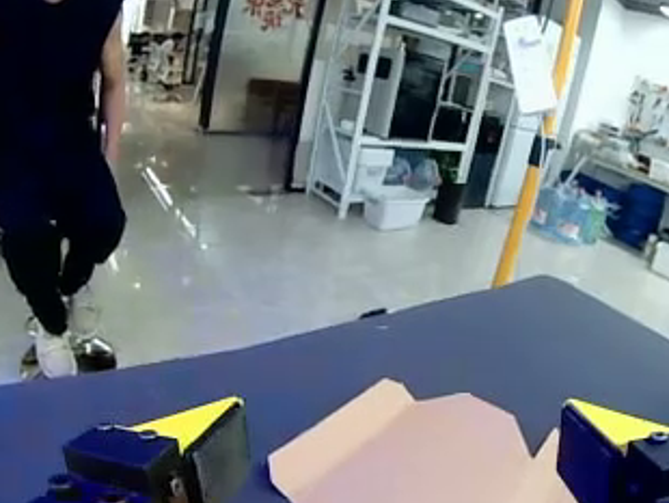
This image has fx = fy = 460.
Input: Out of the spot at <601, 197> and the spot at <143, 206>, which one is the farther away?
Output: spot at <601, 197>
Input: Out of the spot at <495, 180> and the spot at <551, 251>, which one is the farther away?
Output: spot at <495, 180>
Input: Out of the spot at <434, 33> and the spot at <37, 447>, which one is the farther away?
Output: spot at <434, 33>
